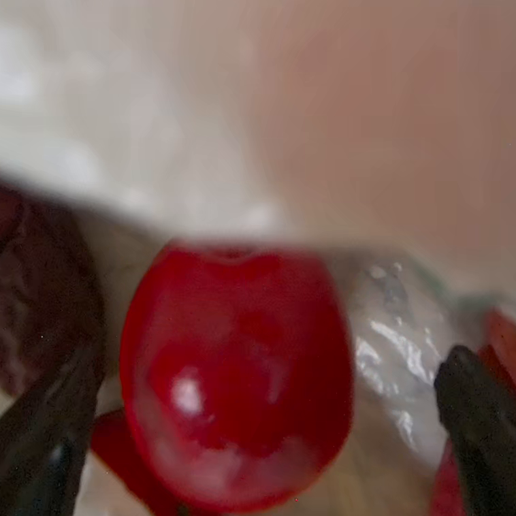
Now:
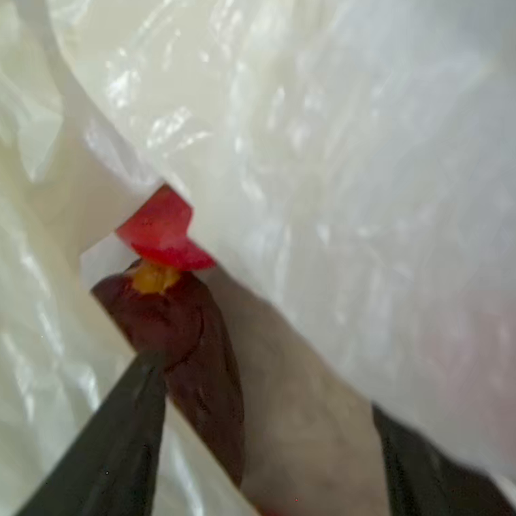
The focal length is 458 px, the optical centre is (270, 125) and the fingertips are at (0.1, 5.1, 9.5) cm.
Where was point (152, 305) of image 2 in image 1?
out of view
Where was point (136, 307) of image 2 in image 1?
out of view
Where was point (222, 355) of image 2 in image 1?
[61, 248]
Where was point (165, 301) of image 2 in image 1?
out of view
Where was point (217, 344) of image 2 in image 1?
[51, 232]
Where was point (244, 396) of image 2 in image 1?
[103, 289]
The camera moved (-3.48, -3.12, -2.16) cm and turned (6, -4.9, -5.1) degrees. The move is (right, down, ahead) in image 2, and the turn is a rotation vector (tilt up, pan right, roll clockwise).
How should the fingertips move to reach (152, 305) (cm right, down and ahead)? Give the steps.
In image 1: out of view, so can't triangulate
Depth by eye ≈ 15.0 cm
Right of the camera ≈ -3.9 cm
Down from the camera ≈ 5.5 cm
From the fingertips = (right, down, depth) - fingertips = (-3.9, 5.5, 15.0) - (0.1, 5.1, 9.5) = (-4.0, 0.4, 5.5) cm
Between the fingers? no
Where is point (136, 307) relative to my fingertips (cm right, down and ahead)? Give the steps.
In image 1: out of view, so can't triangulate
Depth by eye ≈ 15.0 cm
Right of the camera ≈ -4.4 cm
Down from the camera ≈ 5.6 cm
From the fingertips = (right, down, depth) - fingertips = (-4.4, 5.6, 15.0) - (0.1, 5.1, 9.5) = (-4.5, 0.5, 5.5) cm
Between the fingers? no
